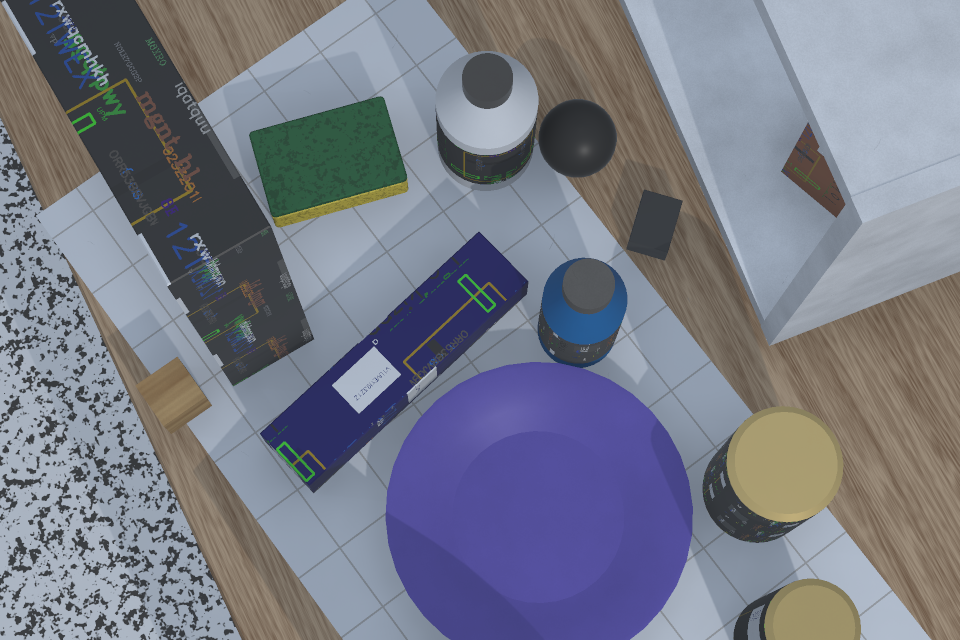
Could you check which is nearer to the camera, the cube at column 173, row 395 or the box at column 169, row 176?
box
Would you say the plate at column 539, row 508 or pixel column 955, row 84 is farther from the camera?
plate at column 539, row 508
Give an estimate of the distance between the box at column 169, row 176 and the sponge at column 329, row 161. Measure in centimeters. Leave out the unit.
26.2
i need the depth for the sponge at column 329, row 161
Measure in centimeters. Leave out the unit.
120.0
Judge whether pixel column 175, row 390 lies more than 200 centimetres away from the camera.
No.
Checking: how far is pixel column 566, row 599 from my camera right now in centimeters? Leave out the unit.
116.8
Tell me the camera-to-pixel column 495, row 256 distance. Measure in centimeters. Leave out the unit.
118.2
